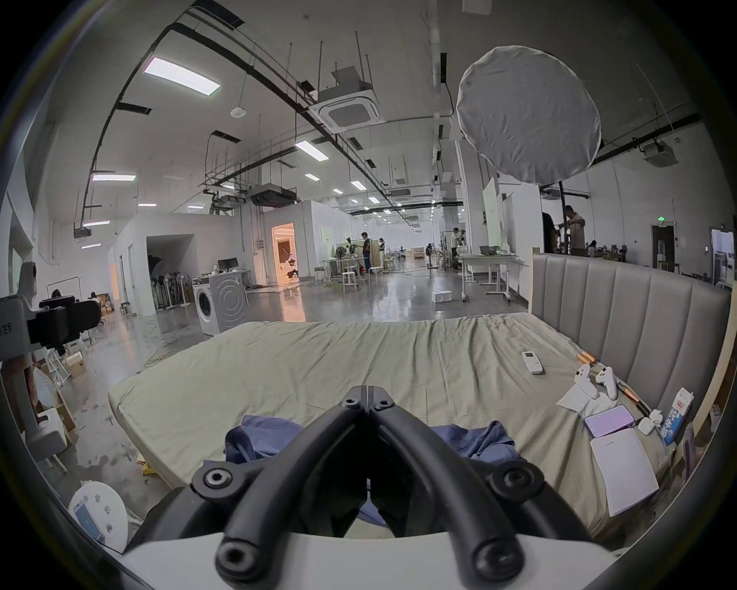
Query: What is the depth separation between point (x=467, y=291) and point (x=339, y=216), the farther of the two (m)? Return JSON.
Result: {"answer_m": 4.20}
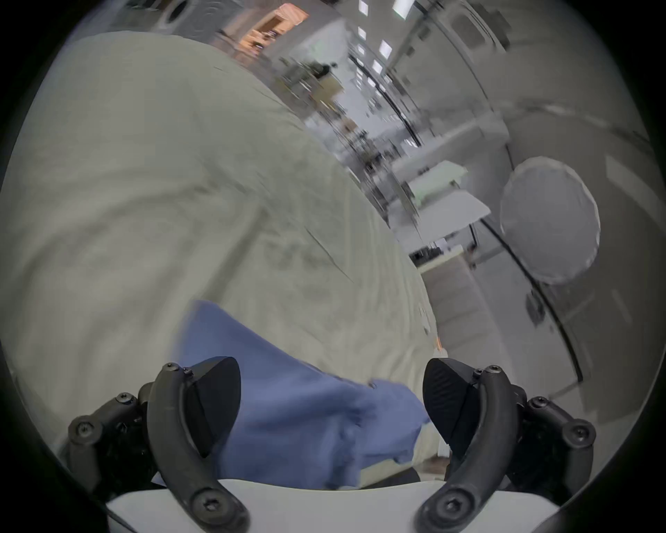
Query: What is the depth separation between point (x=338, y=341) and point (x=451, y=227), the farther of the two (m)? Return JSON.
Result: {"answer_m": 2.42}
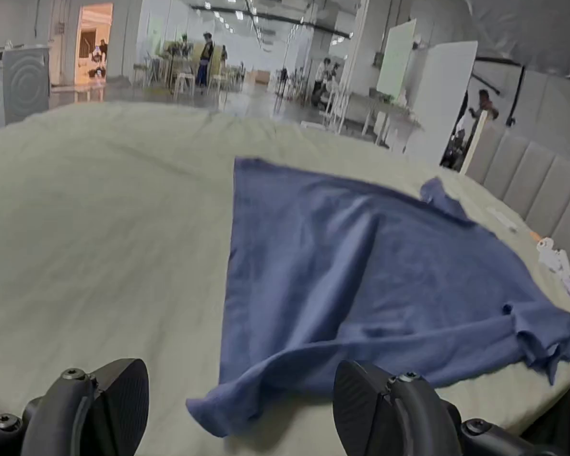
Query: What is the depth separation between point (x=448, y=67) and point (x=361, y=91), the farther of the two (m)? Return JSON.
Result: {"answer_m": 2.92}
